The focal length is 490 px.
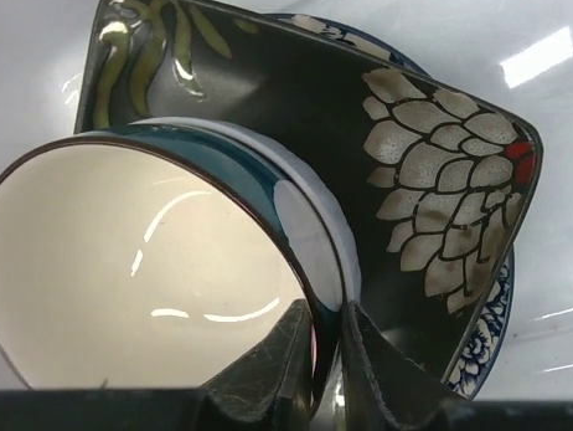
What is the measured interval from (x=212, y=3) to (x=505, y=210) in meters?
0.138

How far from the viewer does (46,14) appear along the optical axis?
0.299 metres

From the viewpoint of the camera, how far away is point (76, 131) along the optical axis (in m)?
0.236

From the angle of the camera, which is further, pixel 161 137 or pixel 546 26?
pixel 546 26

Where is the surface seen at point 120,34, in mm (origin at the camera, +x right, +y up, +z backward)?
(-70, 77, -219)

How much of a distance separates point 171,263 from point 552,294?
0.621 feet

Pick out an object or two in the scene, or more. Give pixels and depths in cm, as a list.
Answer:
- dark floral square plate (421,169): 19.2 cm
- blue-patterned plate (489,317): 19.1 cm

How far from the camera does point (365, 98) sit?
192 mm

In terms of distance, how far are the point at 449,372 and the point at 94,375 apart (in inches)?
5.33

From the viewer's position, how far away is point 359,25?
0.242 meters

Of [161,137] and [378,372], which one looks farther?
[161,137]

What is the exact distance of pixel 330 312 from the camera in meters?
0.138

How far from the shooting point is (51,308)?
6.64 inches

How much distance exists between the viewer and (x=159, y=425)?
0.033 metres

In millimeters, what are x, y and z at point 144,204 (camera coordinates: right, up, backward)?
(-48, 4, -171)

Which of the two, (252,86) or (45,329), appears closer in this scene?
(45,329)

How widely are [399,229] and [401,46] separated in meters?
0.095

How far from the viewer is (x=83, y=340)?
0.564ft
